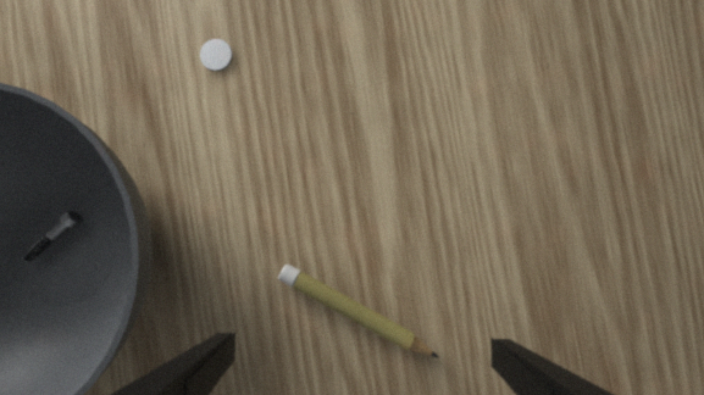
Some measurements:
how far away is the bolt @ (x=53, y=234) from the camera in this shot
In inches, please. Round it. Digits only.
7
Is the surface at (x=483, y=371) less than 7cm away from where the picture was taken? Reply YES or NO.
NO
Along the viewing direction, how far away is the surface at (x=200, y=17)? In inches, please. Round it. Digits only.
8
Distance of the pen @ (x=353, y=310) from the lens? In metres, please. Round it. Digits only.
0.17
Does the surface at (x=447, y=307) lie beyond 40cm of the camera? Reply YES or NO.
NO
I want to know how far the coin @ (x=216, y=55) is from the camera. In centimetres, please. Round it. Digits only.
19
